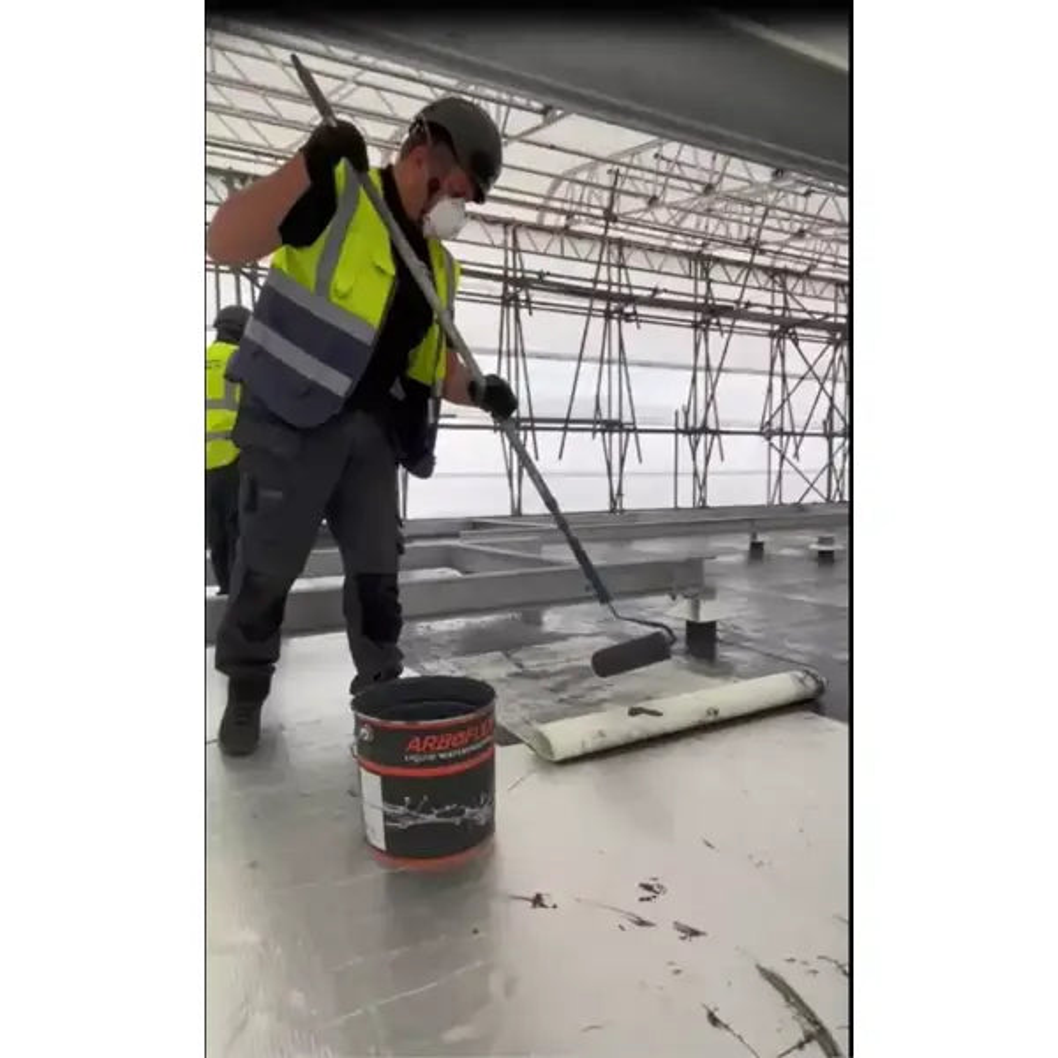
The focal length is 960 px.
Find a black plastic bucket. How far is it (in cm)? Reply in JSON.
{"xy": [427, 769], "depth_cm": 199.4}
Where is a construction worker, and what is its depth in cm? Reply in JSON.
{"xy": [344, 378], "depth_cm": 233.3}
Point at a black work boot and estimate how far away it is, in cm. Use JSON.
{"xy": [242, 716], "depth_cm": 251.1}
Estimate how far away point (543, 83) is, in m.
2.034
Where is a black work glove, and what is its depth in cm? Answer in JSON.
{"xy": [334, 150], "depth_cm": 217.9}
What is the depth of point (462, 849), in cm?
202.4
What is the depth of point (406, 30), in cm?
192.8
